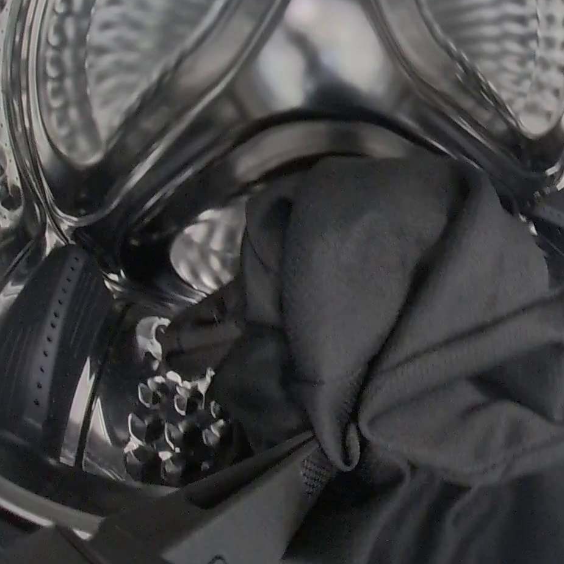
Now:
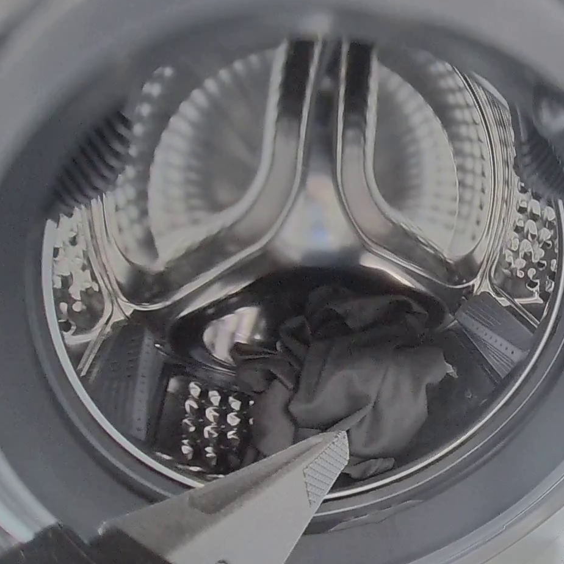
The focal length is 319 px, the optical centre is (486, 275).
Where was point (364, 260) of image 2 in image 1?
[400, 110]
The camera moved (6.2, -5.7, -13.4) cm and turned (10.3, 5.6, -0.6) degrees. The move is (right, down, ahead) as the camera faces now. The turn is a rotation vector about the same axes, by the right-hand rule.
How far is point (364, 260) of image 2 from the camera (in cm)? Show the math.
Same point in image 1: (400, 110)
Lens distortion: too large to triangulate
Depth by eye ≈ 34.1 cm
